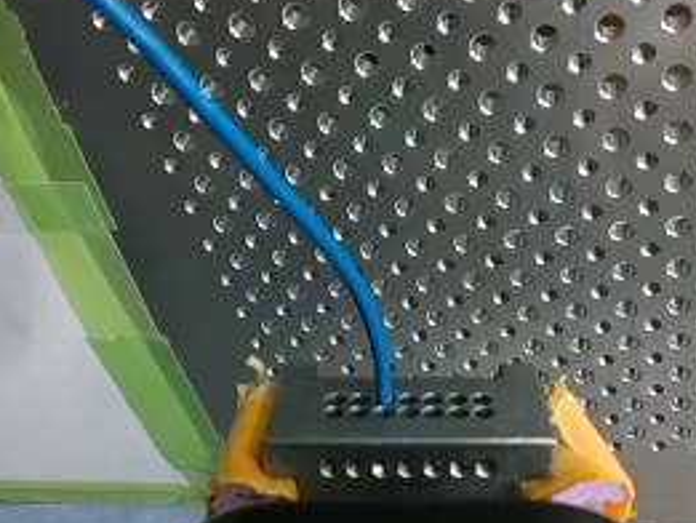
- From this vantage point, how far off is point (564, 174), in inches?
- 11.5 in
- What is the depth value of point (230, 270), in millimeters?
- 360 mm
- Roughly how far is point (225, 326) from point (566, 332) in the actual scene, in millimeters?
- 159 mm
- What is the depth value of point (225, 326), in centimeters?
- 38.5 cm
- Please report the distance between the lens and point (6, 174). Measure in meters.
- 0.352 m
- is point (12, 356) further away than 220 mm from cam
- Yes
